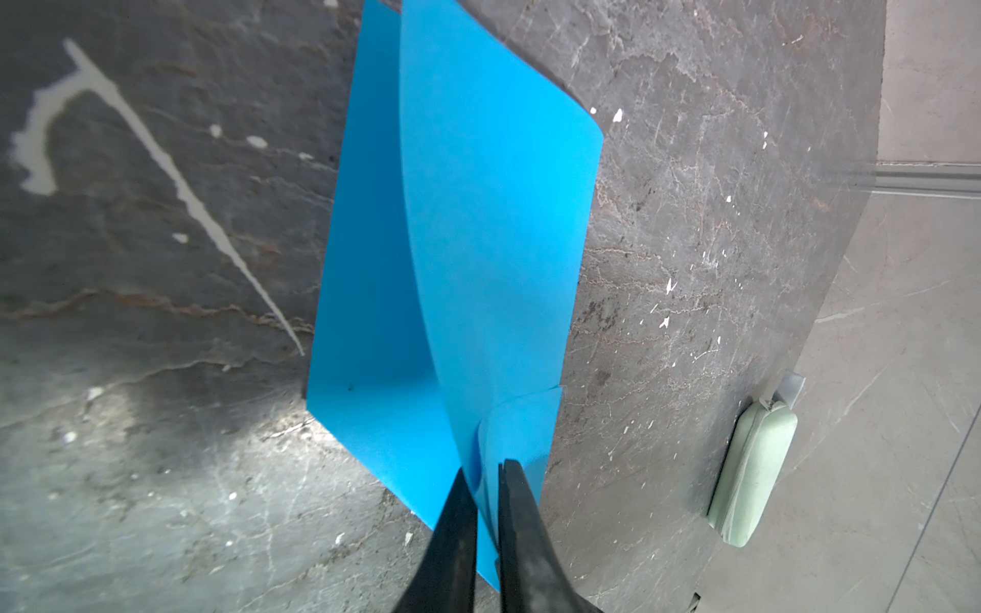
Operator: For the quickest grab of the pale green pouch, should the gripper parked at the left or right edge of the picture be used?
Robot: Right.
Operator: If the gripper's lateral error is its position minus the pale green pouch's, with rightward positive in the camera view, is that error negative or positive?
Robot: Negative.
